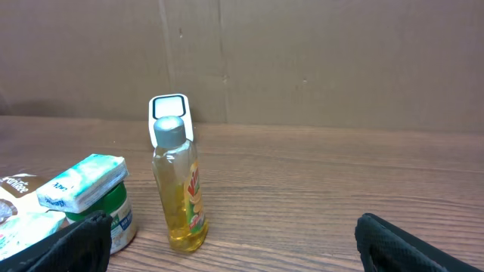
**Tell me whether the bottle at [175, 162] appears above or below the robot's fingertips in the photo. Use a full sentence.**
The bottle at [175, 162] appears above the robot's fingertips in the photo.

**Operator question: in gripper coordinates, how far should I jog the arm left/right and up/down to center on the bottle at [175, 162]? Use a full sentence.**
The alignment correction needed for the bottle at [175, 162] in the gripper frame is 6.6 centimetres left and 5.9 centimetres down.

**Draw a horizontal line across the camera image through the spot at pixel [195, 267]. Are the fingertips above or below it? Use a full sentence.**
In the camera image, the fingertips are above the spot at pixel [195, 267].

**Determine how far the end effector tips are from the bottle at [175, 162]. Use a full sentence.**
Measured from the fingertips, the bottle at [175, 162] is 17.0 centimetres away.

